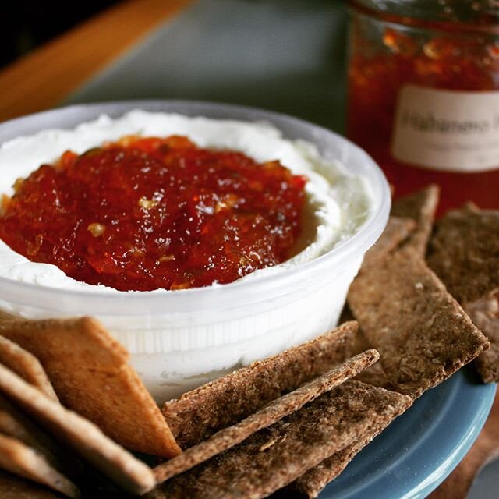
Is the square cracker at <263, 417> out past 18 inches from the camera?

No

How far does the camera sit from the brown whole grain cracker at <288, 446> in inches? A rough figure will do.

9

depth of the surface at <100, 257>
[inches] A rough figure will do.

10

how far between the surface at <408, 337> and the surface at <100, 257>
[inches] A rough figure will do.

3

